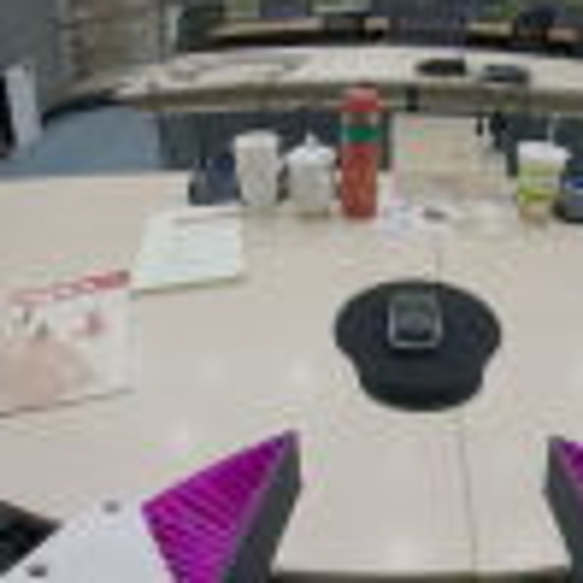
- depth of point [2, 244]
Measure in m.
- 0.954 metres
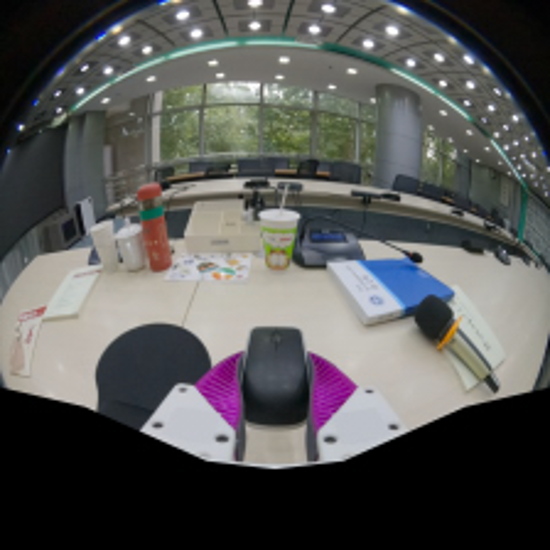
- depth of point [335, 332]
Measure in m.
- 0.352 metres
